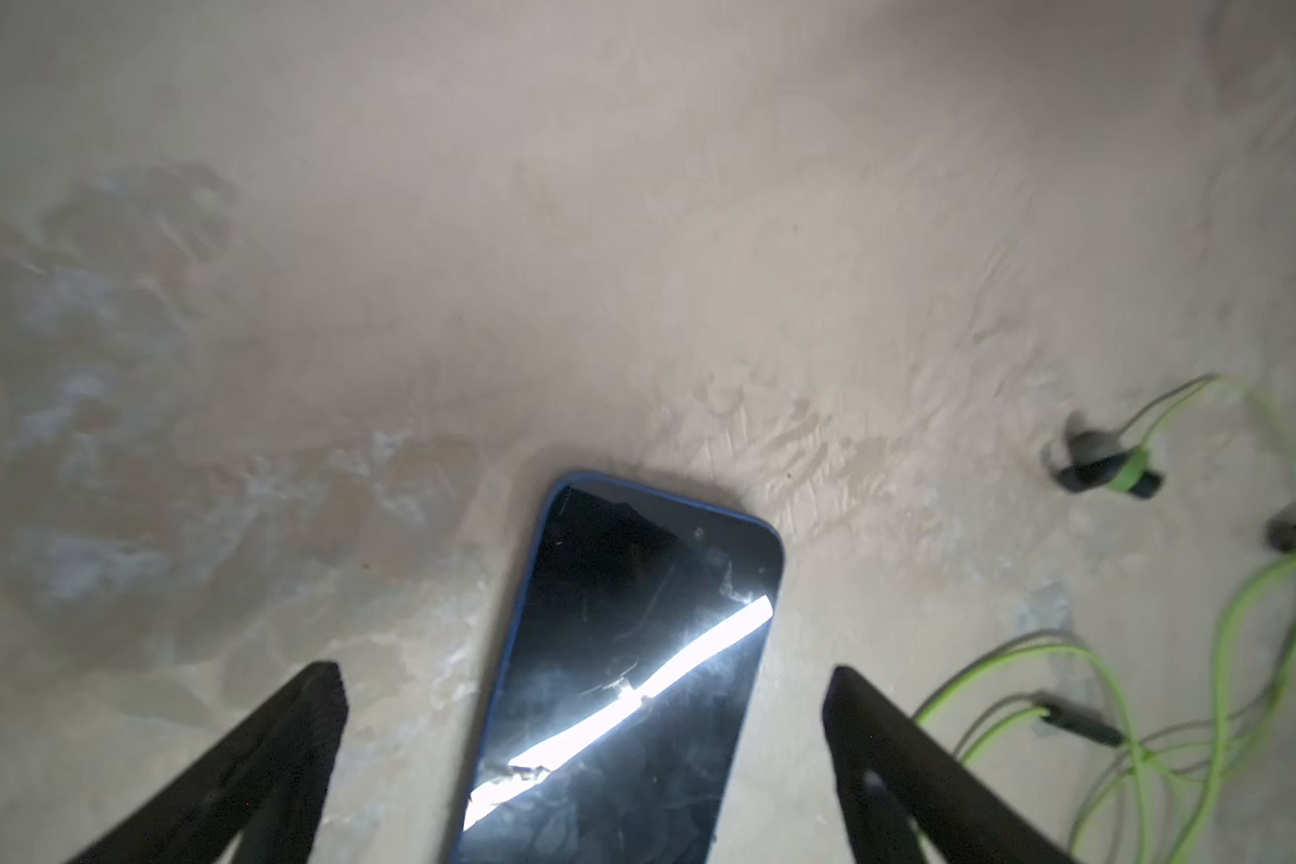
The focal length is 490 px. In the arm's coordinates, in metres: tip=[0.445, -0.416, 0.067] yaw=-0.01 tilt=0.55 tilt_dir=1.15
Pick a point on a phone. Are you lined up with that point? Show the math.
Phone: at (637, 670)
Where the gripper would land: (563, 624)
Offset right in the image: about 0.020 m
Offset up in the image: about -0.015 m
Image right, in the arm's axes = (cos(yaw), sin(yaw)) = (cos(-0.01), sin(-0.01)) = (1.000, -0.010)
Image up, in the arm's axes = (-sin(yaw), cos(yaw)) = (0.010, 1.000)
Move = offset right * image right + offset up * image up = 0.020 * (1.000, -0.010) + (-0.015) * (0.010, 1.000) = (0.020, -0.015) m
New position = tip + move = (0.445, -0.416) + (0.020, -0.015) = (0.465, -0.431) m
Distance to move = sqrt(0.020^2 + (-0.015)^2) = 0.025 m
Lined up (within 0.02 m)? 0.025 >= 0.02, so no
